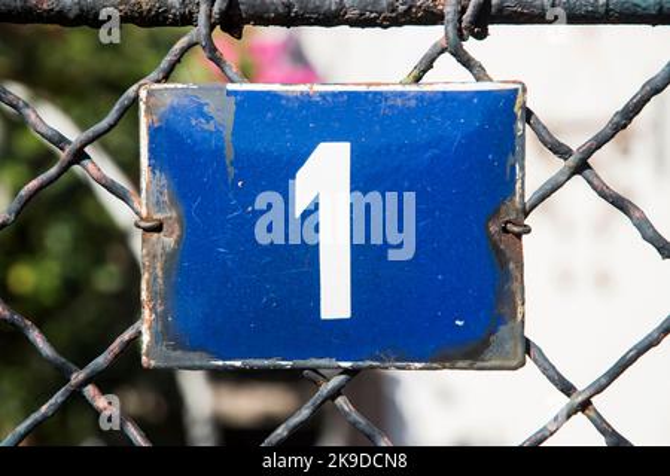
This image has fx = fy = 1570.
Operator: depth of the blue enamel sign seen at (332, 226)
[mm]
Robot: 510 mm
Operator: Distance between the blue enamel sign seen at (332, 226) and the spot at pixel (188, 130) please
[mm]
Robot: 58 mm
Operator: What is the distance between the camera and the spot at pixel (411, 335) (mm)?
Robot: 515 mm
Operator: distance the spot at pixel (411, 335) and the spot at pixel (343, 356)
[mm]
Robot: 24 mm
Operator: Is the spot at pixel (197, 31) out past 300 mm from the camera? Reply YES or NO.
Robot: YES
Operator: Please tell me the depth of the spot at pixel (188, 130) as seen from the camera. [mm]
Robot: 516 mm
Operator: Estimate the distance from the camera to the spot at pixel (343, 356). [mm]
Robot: 516 mm
